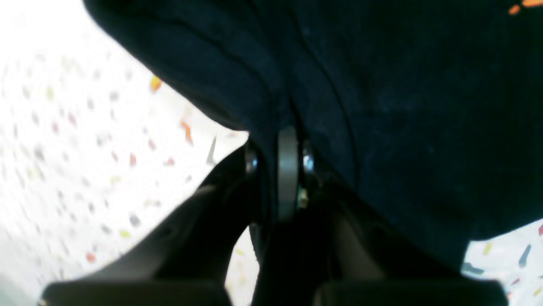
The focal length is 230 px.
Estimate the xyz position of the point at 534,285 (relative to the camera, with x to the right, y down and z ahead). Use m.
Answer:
(0.173, 0.087, 0.149)

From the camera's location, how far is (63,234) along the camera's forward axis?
9.77 inches

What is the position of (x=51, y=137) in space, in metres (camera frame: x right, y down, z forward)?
(-0.202, -0.017, 0.205)

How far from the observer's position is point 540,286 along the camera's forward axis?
148 mm

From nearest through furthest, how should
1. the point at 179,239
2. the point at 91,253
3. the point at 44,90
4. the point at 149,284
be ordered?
the point at 149,284, the point at 179,239, the point at 44,90, the point at 91,253

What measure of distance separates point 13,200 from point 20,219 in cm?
2.6

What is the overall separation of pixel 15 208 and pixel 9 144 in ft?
0.28

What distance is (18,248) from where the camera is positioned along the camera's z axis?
0.941 feet

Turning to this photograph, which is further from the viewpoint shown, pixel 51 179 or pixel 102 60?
pixel 51 179

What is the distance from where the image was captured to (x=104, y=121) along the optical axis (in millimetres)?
183

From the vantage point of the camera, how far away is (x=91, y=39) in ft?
0.54

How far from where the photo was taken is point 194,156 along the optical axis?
0.17 metres

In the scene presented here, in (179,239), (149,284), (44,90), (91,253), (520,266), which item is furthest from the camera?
(91,253)

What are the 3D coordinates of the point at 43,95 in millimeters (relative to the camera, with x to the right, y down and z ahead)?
(-198, -51, 192)

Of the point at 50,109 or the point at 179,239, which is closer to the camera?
the point at 179,239

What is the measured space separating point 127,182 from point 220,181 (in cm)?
15.3

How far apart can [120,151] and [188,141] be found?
0.215ft

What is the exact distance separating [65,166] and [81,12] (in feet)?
0.44

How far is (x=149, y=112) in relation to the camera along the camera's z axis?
0.17 m

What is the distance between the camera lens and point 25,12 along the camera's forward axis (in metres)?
0.18

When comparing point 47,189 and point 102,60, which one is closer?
point 102,60

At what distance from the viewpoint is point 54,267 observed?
276 mm

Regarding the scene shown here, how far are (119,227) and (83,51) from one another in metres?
0.15
